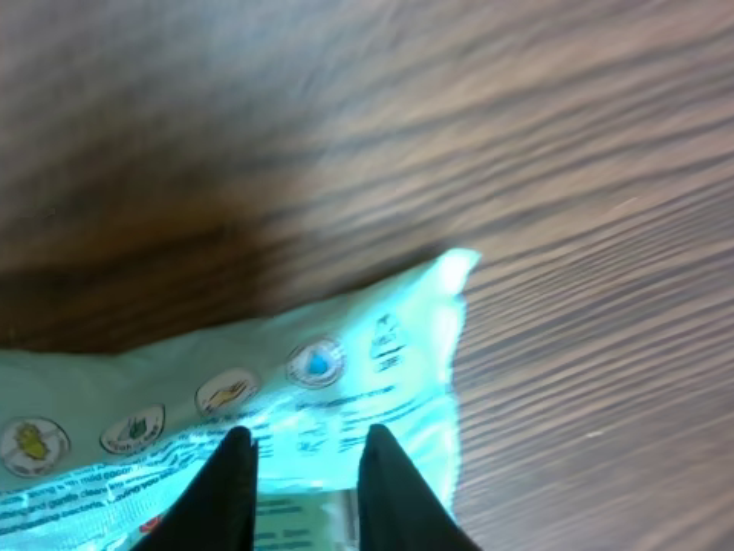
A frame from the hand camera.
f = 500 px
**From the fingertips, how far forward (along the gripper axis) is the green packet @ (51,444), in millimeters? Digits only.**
15

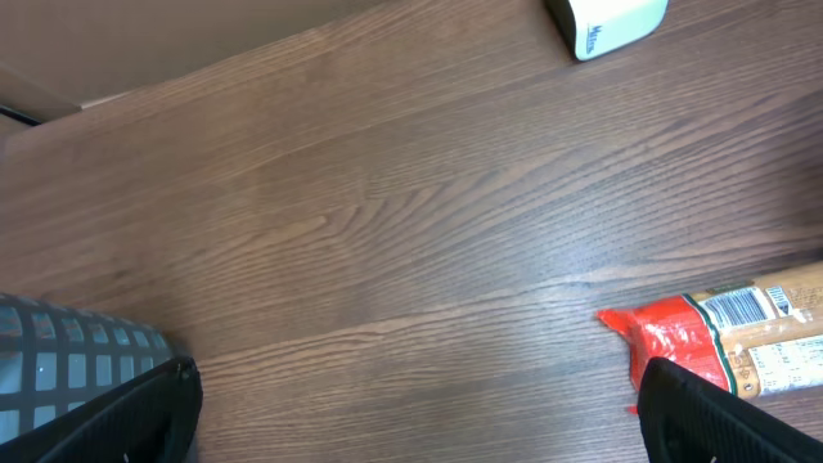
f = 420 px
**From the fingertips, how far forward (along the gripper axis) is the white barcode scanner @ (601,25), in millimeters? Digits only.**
366

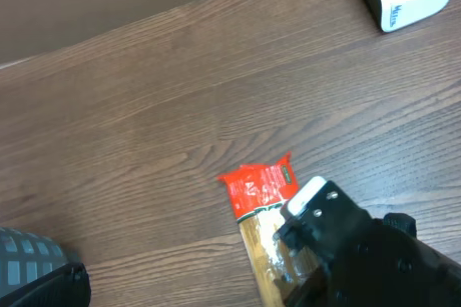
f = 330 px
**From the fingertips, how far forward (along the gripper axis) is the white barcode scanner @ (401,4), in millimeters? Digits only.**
366

